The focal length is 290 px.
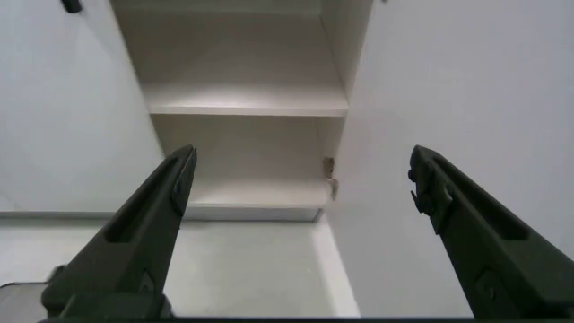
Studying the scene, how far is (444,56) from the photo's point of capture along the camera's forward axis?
0.928ft

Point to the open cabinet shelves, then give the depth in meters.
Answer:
(247,99), 0.546 meters

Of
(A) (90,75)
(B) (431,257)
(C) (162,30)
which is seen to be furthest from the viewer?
(C) (162,30)

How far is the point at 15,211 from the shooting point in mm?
732

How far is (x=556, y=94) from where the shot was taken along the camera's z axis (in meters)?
0.189

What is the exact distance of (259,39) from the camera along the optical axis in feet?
2.334

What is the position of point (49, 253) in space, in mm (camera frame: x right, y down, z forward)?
(-600, 234, 743)

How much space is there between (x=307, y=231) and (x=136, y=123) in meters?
0.507

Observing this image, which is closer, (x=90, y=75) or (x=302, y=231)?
(x=90, y=75)

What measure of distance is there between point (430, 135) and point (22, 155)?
74.0 centimetres

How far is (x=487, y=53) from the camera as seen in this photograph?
235 millimetres

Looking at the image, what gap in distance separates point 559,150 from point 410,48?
0.638ft

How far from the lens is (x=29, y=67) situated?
1.475 feet

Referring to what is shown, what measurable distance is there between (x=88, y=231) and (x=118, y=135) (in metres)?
0.400

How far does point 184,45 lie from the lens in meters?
0.675

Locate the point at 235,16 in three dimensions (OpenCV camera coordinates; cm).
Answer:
(-13.1, -39.5, 78.5)

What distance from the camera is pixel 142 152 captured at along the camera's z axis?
1.897 feet

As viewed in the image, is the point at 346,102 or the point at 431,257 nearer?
the point at 431,257
